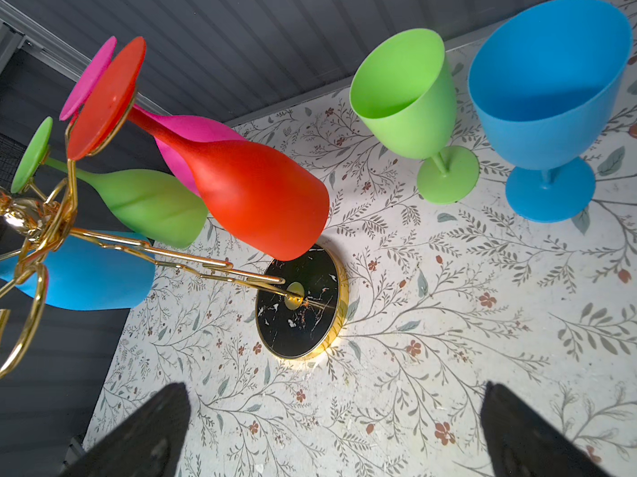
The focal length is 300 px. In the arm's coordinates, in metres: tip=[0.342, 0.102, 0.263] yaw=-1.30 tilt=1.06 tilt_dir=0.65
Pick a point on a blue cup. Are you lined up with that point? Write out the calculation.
Blue cup: at (548, 67)
Where the gripper would land, going straight down: (477, 395)
Error right in the picture ~ 0.113 m
Error up in the picture ~ 0.200 m
Picture right, in the arm's axes = (cos(yaw), sin(yaw)) = (cos(-1.30), sin(-1.30)) = (0.267, -0.964)
Picture up, in the arm's axes = (-sin(yaw), cos(yaw)) = (0.964, 0.267)
Move = error right * picture right + error up * picture up = 0.113 * (0.267, -0.964) + 0.200 * (0.964, 0.267) = (0.223, -0.056) m
Goal = tip + move = (0.342, 0.102) + (0.223, -0.056) = (0.565, 0.046) m
Length of the move = sqrt(0.223**2 + (-0.056)**2) = 0.230 m
Lined up (within 0.02 m)? 0.230 >= 0.02, so no
